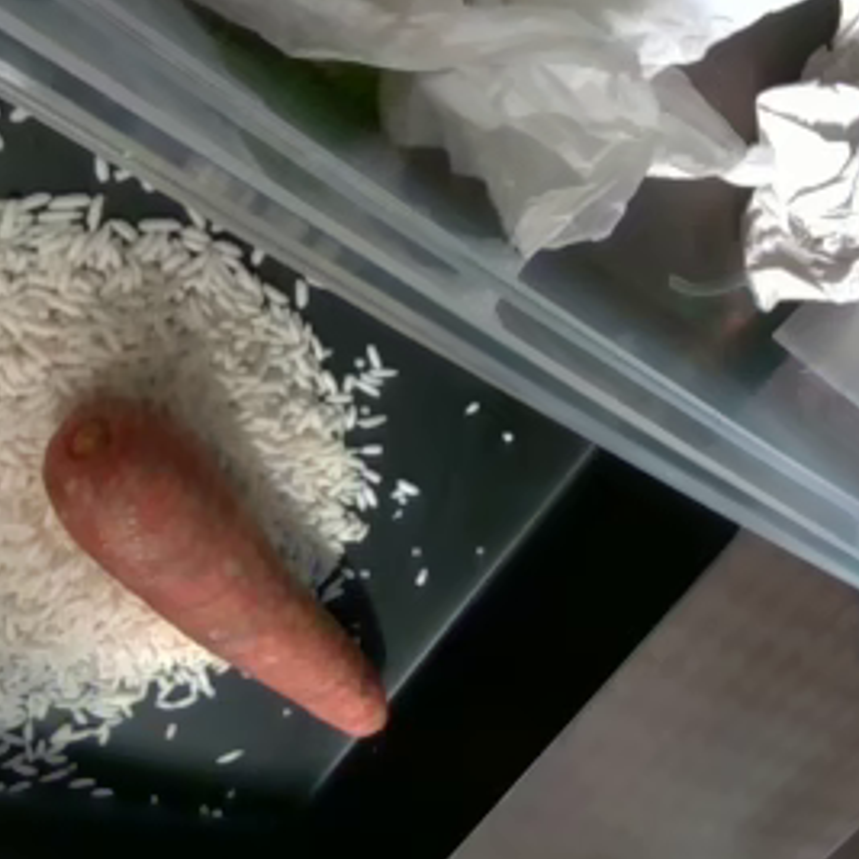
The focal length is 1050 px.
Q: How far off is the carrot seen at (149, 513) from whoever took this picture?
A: 0.181 metres.
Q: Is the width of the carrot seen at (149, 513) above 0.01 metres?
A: Yes.
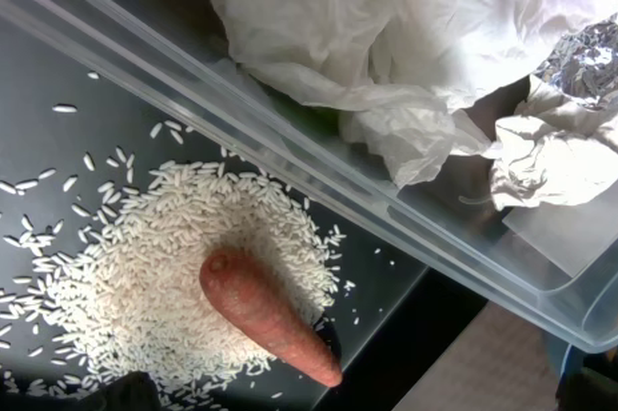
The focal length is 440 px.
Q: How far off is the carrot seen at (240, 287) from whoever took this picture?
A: 0.180 metres.
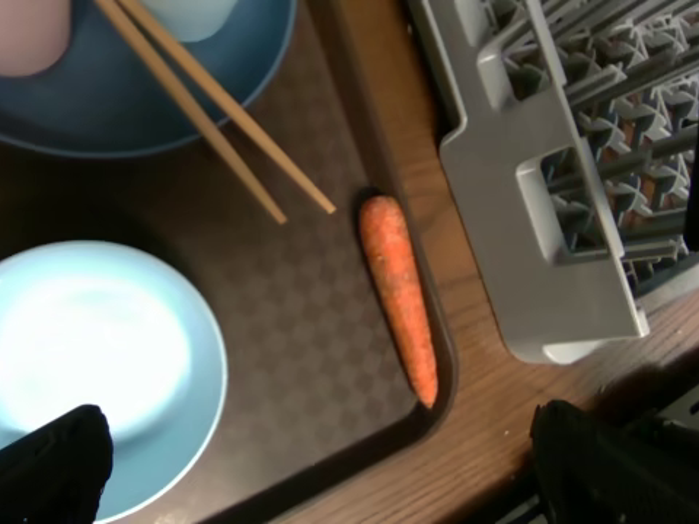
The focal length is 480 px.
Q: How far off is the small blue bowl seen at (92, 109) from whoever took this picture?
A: 0.249 metres.
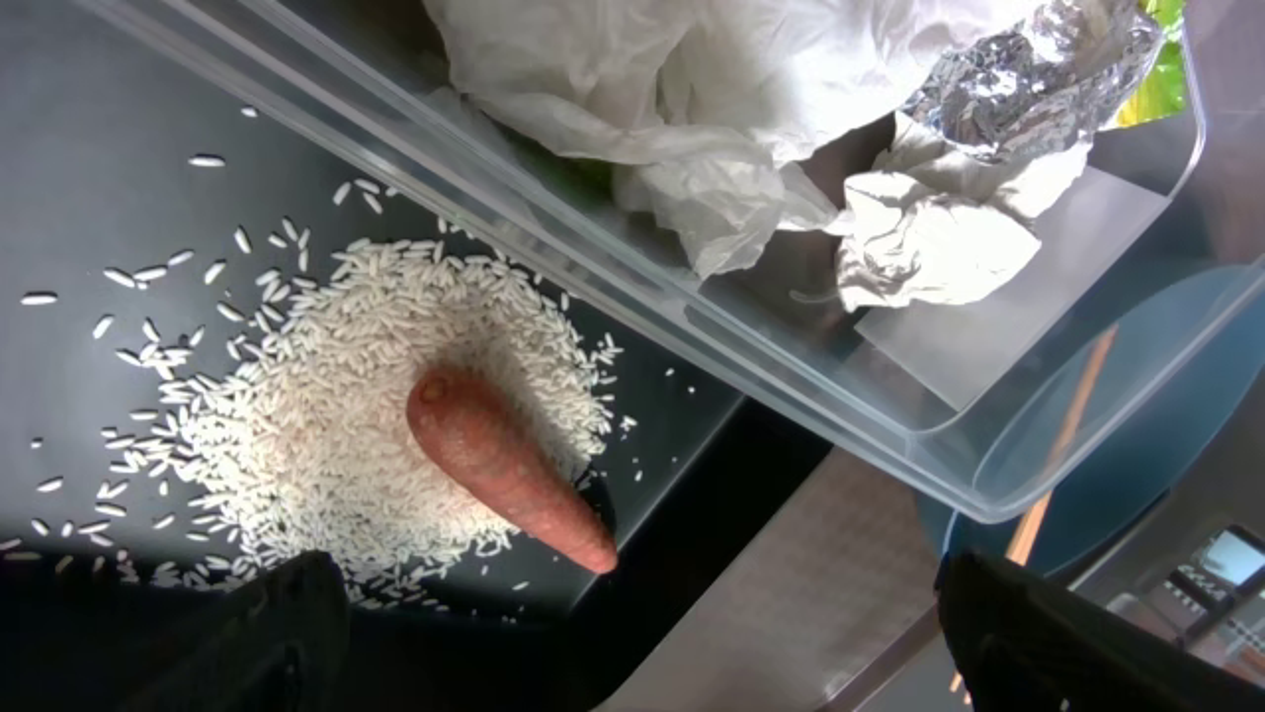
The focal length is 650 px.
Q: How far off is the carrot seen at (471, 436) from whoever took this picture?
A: 0.181 metres.
